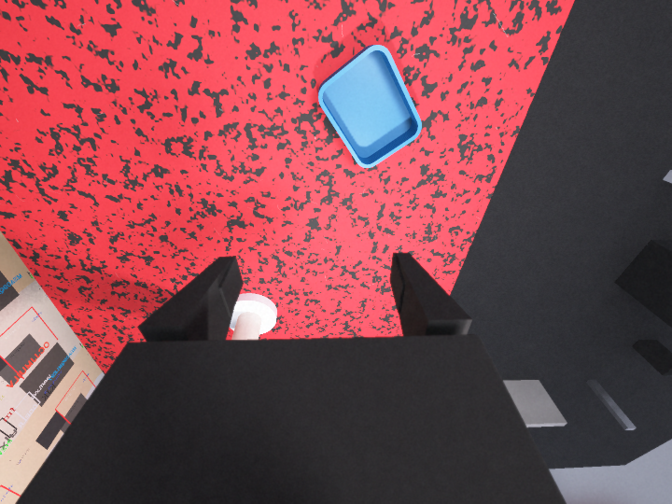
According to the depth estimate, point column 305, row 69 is 30.2cm from the camera.
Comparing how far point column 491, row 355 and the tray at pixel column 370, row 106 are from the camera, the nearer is the tray at pixel column 370, row 106.
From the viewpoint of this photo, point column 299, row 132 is 33.8cm away.
